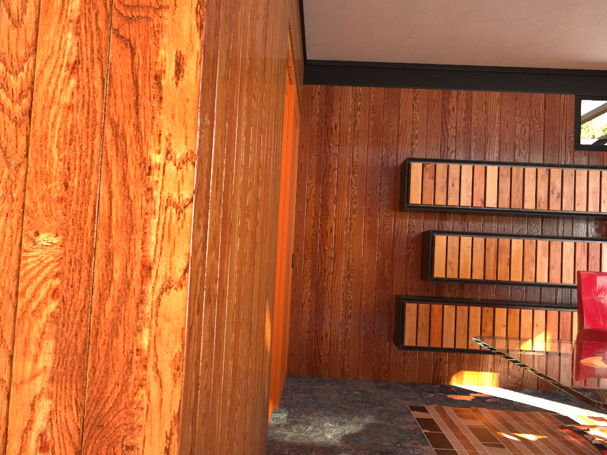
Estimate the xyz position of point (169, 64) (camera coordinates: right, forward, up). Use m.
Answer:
(-0.22, 0.85, 0.26)

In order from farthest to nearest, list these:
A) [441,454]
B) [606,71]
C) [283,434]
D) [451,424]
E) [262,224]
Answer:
[606,71] → [451,424] → [283,434] → [441,454] → [262,224]

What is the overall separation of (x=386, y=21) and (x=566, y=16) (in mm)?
1145

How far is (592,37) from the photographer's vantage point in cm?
365

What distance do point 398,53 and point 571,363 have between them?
9.60ft

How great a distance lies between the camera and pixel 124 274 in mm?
828

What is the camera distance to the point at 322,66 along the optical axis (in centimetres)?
434

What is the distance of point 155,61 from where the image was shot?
85 cm

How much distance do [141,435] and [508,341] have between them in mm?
1870

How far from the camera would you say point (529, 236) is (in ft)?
12.9

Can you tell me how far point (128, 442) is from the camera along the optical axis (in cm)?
81

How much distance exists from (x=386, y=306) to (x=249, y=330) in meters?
2.76

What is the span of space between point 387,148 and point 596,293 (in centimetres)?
188

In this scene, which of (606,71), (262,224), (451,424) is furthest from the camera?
(606,71)

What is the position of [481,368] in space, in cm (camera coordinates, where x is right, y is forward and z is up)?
(141, 417, -112)

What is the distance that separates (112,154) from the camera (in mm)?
840

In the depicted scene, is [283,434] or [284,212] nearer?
[283,434]

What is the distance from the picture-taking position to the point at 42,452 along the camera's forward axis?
0.82 metres

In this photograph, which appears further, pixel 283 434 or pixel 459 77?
pixel 459 77

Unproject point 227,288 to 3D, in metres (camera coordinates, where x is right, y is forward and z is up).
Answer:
(-0.17, 1.17, -0.14)

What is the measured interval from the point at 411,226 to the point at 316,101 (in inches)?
50.6

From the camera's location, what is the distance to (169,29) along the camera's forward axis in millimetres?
848

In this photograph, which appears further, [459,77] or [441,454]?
[459,77]
